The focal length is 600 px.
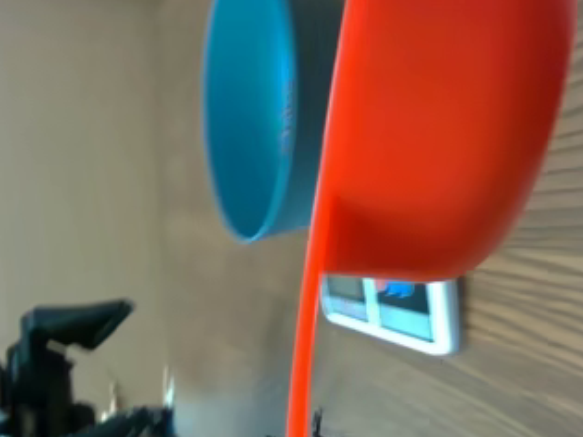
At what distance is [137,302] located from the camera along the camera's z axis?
113.7 cm

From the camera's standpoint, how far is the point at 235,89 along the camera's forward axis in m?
0.44

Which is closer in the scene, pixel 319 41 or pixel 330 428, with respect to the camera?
pixel 319 41

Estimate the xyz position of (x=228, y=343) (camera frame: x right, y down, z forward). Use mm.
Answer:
(-82, 164, 781)

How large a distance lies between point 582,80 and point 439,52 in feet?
0.66

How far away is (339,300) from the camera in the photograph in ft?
1.46

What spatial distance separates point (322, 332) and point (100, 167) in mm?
693

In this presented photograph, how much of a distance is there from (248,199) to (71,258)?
2.463 ft

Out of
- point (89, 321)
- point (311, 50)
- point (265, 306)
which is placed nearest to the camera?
point (311, 50)

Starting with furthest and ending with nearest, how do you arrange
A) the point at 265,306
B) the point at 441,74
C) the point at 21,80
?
the point at 21,80
the point at 265,306
the point at 441,74

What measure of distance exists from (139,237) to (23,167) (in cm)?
23.1

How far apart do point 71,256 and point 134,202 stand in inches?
5.74

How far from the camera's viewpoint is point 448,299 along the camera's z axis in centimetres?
32.7

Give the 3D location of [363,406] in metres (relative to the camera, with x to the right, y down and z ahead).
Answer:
(0.055, 0.143, 0.448)

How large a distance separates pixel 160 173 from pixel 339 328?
2.344 feet

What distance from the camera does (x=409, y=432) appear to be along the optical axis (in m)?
0.39

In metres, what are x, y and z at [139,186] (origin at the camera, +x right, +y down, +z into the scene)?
(-0.276, -0.057, 1.109)

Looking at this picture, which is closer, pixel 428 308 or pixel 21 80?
pixel 428 308

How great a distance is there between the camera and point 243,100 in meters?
0.44

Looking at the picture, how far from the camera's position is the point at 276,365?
24.34 inches

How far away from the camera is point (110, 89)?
106.2 centimetres

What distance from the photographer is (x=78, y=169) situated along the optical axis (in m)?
1.06
